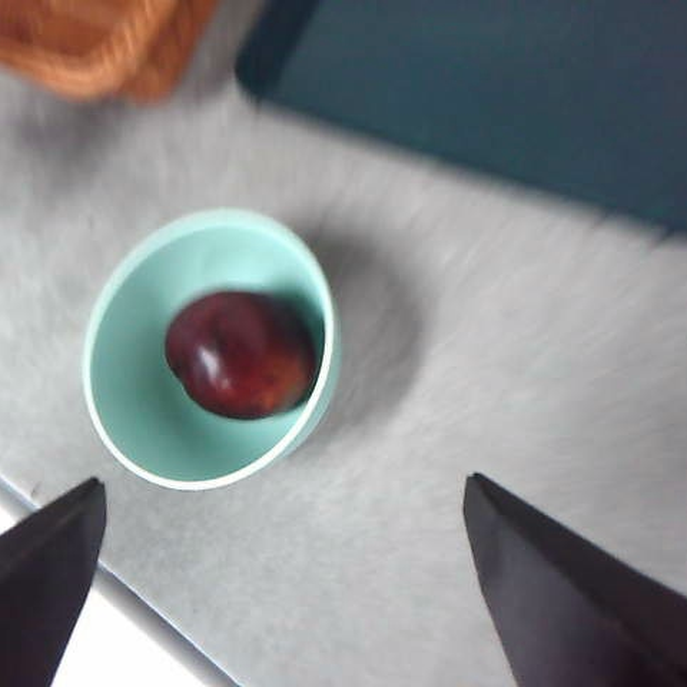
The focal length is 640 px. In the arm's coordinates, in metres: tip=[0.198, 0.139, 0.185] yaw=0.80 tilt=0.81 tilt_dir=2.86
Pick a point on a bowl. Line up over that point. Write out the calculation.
Bowl: pixel (138, 394)
Where the gripper would land: (462, 532)
Error right in the picture ~ -0.129 m
Error up in the picture ~ 0.058 m
Picture right, in the arm's axes = (cos(yaw), sin(yaw)) = (cos(0.80), sin(0.80)) = (0.697, 0.717)
Picture up, in the arm's axes = (-sin(yaw), cos(yaw)) = (-0.717, 0.697)
Move = error right * picture right + error up * picture up = -0.129 * (0.697, 0.717) + 0.058 * (-0.717, 0.697) = (-0.131, -0.052) m
Target = tip + move = (0.198, 0.139) + (-0.131, -0.052) = (0.067, 0.087) m
Length of the move = sqrt((-0.131)**2 + (-0.052)**2) = 0.141 m
Lined up to begin with (within 0.02 m)? 0.141 >= 0.02, so no
